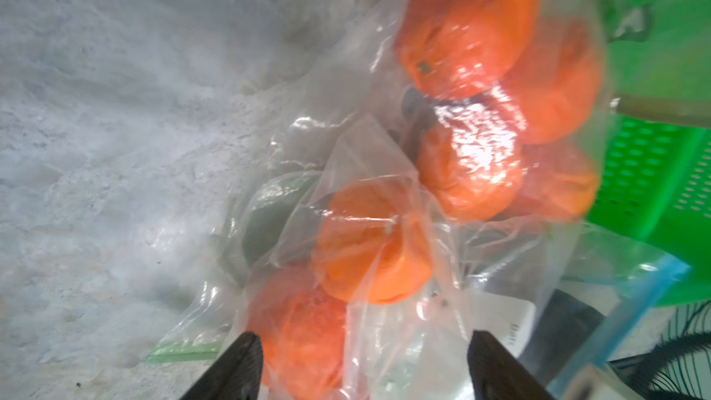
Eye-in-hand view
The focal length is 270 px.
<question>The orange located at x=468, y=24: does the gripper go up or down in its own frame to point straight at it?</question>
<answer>Up.</answer>
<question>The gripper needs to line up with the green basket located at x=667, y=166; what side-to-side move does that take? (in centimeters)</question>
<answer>Right by 18.8 centimeters.</answer>
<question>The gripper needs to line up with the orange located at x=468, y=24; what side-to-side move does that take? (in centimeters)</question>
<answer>Right by 4.9 centimeters.</answer>
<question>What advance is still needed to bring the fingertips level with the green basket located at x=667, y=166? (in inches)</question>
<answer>3.7 inches.</answer>
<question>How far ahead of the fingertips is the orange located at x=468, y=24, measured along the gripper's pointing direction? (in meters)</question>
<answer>0.085 meters.</answer>
